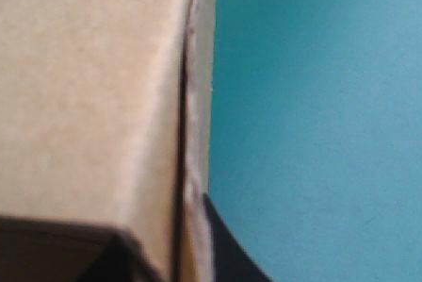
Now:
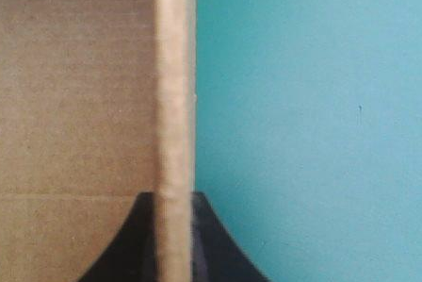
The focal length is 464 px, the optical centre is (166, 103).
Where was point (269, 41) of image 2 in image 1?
[416, 33]
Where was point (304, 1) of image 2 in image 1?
out of view
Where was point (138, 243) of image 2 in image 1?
on the gripper
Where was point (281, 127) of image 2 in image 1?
out of view
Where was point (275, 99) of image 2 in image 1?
out of view
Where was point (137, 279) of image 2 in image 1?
on the gripper
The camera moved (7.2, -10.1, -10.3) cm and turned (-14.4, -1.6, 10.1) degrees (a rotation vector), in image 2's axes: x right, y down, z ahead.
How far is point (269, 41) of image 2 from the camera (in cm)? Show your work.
In image 1: (416, 33)
Lens distortion: small
Without the rotation = (416, 33) rotated by (14.4, 1.6, -10.1) degrees = (427, -146)
Parallax in y = -146 - 41 = -187 px
Pixels from centre = -146 - 103 = -249 px
Depth = (focal length * move down - pixels from centre * move ahead) / parallax = (464 * (-10.1) - (-249) * (-10.3)) / (-187) = (-4686.4 - 2564.7) / (-187) = -7251.1 / (-187) = 38.8 cm
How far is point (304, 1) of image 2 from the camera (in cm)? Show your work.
In image 1: out of view, so can't triangulate
Estimated depth: about 39.4 cm
